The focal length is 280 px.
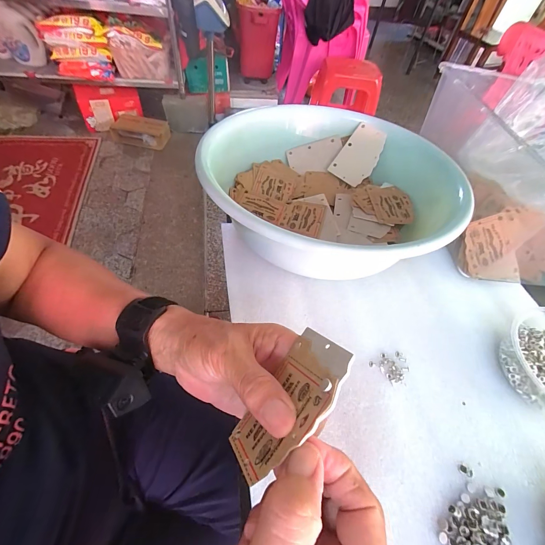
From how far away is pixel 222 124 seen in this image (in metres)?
0.358

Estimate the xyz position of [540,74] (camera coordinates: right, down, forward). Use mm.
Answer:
(381, -281, 403)

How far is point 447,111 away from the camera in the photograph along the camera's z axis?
17.23 inches

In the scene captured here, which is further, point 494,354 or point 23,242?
point 494,354

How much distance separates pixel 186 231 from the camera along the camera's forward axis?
4.562 ft

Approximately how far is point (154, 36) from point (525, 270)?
2012 mm

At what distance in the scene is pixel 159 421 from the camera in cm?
35.4

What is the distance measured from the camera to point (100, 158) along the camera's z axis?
164.9cm

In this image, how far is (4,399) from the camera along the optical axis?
202 millimetres

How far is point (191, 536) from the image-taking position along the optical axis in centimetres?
33.8

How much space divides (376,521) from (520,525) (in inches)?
7.35

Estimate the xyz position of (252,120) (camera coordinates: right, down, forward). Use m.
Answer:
(-0.028, -0.216, 0.404)

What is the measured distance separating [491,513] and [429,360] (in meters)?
0.120

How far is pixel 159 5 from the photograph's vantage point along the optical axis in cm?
144.6

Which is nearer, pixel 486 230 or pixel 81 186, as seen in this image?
pixel 486 230

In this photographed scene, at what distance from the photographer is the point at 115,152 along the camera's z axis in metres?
1.689

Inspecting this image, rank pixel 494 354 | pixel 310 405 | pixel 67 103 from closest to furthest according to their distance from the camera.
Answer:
1. pixel 310 405
2. pixel 494 354
3. pixel 67 103

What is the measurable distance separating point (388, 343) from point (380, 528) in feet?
0.610

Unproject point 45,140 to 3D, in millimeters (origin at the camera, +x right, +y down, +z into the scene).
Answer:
(-1372, -794, 1709)

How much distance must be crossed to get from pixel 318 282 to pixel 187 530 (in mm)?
338

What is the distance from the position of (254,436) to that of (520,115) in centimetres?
56.0

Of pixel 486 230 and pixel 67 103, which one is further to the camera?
pixel 67 103

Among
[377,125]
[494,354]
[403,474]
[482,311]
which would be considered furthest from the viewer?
[377,125]
